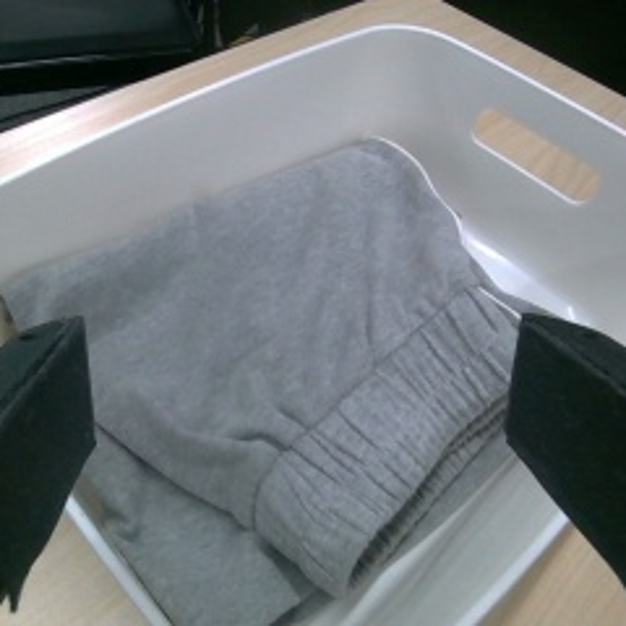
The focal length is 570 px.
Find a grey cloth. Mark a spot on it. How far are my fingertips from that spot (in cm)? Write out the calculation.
Where the fingertips would meet: at (293, 350), depth ≈ 11.4 cm
Grey cloth: at (301, 332), depth ≈ 23.8 cm
Forward = object depth - fingertip depth = 23.8 - 11.4 = 12.4 cm
Right of the fingertips ≈ 1.4 cm
Down from the fingertips ≈ 0.1 cm
Straight-line distance = √(forward² + right² + down²) = √(12.4² + 1.4² + 0.1²) = 12.5 cm
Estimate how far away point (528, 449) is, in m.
0.092
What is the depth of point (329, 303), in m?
0.249
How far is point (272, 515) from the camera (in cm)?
19.8
